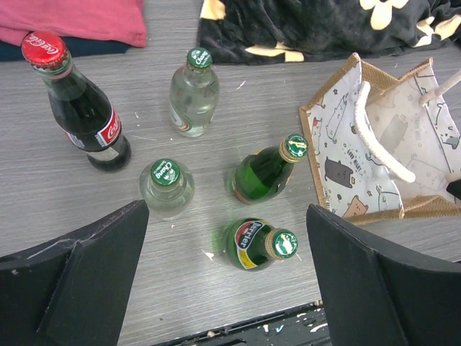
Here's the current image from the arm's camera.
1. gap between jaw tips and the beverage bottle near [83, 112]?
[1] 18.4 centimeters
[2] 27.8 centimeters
1
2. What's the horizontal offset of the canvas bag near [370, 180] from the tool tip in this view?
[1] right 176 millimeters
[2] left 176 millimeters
1
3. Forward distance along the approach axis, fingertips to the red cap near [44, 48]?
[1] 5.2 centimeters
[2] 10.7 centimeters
2
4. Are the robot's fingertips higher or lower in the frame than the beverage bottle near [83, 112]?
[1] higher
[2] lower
2
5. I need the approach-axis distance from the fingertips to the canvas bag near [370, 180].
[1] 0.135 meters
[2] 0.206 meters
1
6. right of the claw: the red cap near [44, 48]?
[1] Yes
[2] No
2
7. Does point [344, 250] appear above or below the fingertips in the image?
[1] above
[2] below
2
